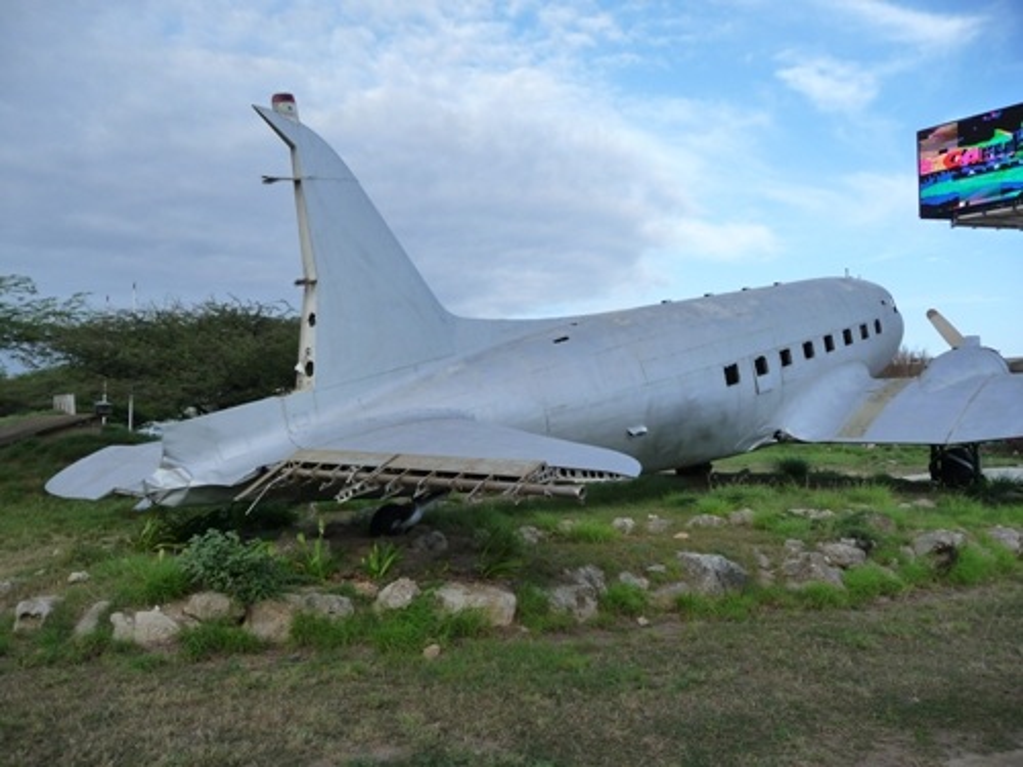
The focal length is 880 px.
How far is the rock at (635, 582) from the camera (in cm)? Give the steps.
Edge pixels: (618, 575), (650, 585)
Physical span ~ 37.2 cm
Span in the image = sqrt((650 - 618)**2 + (585 - 575)**2) = 34 px
Distance = focal length * physical span / span in the image = 880 * 37.2 / 34 = 962.8 cm
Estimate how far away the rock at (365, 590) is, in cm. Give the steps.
Edge pixels: (351, 585), (378, 591)
Physical span ~ 29.2 cm
Span in the image = sqrt((378 - 351)**2 + (591 - 585)**2) = 28 px
Distance = focal length * physical span / span in the image = 880 * 29.2 / 28 = 917.7 cm
